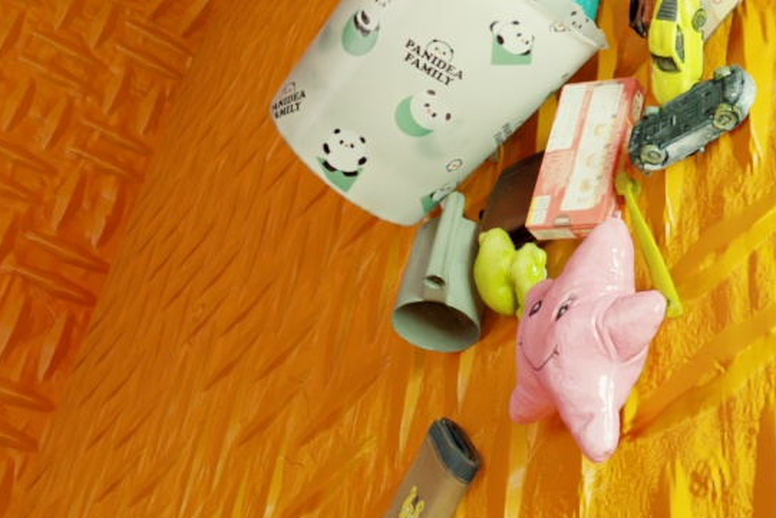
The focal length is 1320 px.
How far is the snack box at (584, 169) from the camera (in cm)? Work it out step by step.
Endpoints: (607, 78), (562, 239)
True span ~ 14.5 cm
Span in the image = sqrt((607 - 562)**2 + (239 - 78)**2) = 167 px
Distance = focal length * true span / span in the image = 1320 * 14.5 / 167 = 114.6 cm
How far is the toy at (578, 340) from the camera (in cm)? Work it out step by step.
Endpoints: (613, 217), (534, 421)
True span ~ 16.4 cm
Span in the image = sqrt((613 - 534)**2 + (421 - 217)**2) = 219 px
Distance = focal length * true span / span in the image = 1320 * 16.4 / 219 = 98.8 cm
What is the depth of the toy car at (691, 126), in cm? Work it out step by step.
Endpoints: (628, 154), (755, 84)
True span ~ 11.5 cm
Span in the image = sqrt((755 - 628)**2 + (154 - 84)**2) = 145 px
Distance = focal length * true span / span in the image = 1320 * 11.5 / 145 = 104.7 cm
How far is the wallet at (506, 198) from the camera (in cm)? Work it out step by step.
Endpoints: (527, 155), (518, 246)
True span ~ 8.4 cm
Span in the image = sqrt((527 - 518)**2 + (246 - 155)**2) = 91 px
Distance = focal length * true span / span in the image = 1320 * 8.4 / 91 = 121.8 cm
